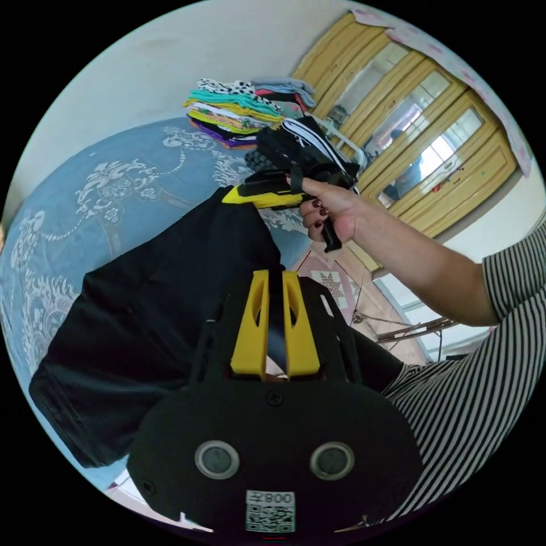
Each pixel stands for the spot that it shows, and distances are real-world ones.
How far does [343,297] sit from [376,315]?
0.710 meters

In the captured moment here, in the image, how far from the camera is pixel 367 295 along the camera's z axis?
75.11 inches

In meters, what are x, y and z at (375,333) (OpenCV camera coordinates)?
(1.237, 0.687, 1.680)

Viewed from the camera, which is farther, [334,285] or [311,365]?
[334,285]

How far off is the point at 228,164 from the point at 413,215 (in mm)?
1883

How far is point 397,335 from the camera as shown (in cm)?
151.7

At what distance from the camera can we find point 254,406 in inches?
1.76

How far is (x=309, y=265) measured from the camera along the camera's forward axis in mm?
1577

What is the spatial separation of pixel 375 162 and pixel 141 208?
197.0 cm

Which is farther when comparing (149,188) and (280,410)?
(149,188)

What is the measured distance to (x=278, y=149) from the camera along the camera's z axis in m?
0.556

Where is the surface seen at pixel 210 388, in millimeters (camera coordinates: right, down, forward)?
(-25, 42, 49)

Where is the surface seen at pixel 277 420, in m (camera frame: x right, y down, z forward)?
(0.001, 0.048, 0.041)

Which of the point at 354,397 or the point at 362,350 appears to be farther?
the point at 362,350

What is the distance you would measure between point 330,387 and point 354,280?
6.813 feet

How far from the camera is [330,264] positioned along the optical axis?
1.736m

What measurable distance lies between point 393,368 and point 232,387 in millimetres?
470

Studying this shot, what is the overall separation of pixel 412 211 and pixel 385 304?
54.86 inches

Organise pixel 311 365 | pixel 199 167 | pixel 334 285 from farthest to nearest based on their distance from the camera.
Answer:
pixel 334 285 > pixel 199 167 > pixel 311 365

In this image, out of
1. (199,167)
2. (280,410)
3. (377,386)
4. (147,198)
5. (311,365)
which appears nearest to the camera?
(280,410)

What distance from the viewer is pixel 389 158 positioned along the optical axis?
110.7 cm

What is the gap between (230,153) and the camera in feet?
2.248

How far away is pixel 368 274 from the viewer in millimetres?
2122
